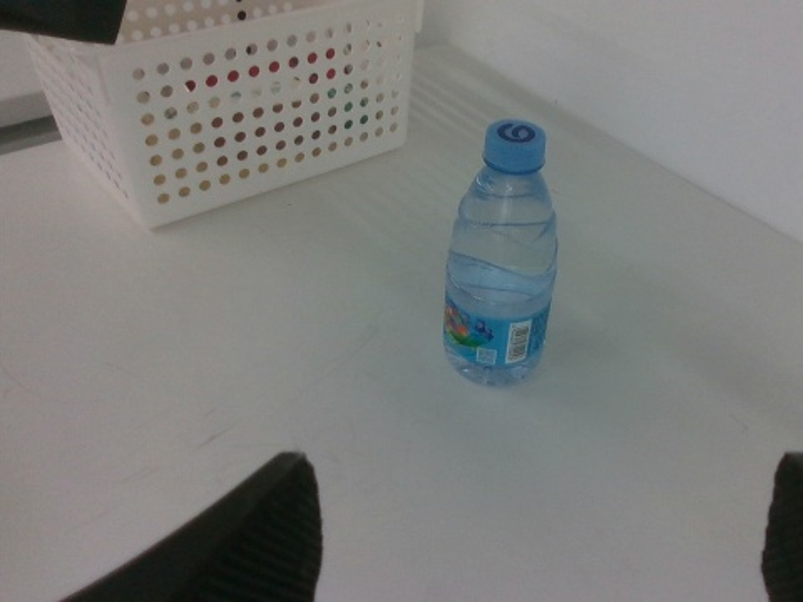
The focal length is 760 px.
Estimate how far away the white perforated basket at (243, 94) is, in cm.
58.1
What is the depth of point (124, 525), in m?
0.377
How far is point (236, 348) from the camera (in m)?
0.477
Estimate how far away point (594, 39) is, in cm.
72.4
